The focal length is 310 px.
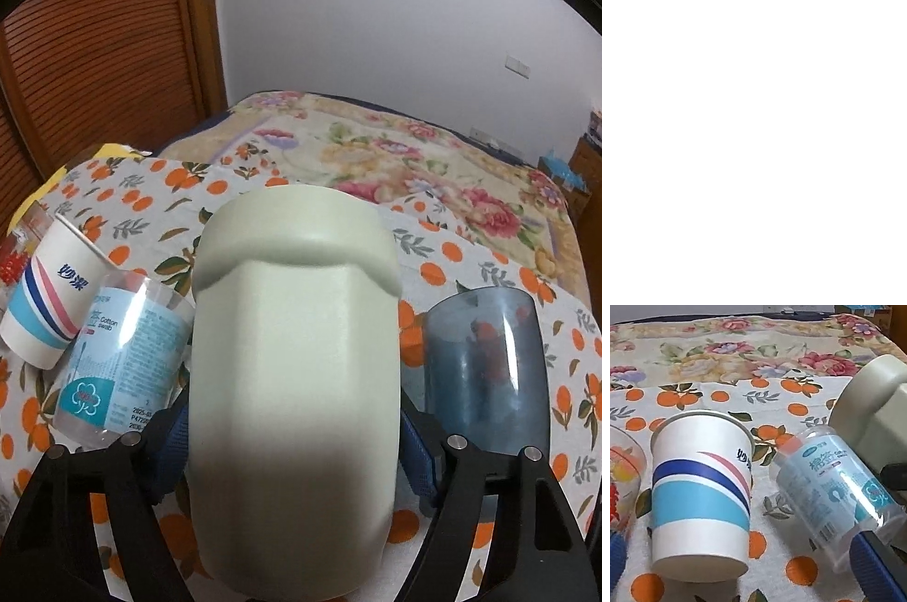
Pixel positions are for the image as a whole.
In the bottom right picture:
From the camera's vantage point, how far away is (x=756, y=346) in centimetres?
105.6

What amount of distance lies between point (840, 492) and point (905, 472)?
2.16 inches

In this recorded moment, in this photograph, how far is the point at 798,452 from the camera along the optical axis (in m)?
0.187

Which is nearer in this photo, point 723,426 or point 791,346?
point 723,426

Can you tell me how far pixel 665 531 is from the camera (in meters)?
0.142

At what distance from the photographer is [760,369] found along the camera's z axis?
3.024 ft

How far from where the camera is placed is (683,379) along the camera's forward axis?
0.846 meters

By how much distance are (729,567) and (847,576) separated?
3.24 inches

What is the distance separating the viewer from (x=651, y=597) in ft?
0.523

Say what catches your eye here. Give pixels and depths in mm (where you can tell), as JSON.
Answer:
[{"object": "clear cotton-swab tub", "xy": [836, 498]}, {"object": "white paper cup", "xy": [699, 498], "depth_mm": 149}]

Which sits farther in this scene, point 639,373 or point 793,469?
point 639,373

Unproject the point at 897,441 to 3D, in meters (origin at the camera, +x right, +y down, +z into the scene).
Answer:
(0.095, -0.008, 0.193)

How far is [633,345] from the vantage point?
38.93 inches

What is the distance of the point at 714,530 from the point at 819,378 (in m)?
0.273

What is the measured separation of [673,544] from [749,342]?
1043 millimetres

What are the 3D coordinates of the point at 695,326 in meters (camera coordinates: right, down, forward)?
(-0.256, -0.528, 1.175)

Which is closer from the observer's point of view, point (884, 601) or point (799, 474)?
point (884, 601)

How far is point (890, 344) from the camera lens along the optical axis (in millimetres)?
1124
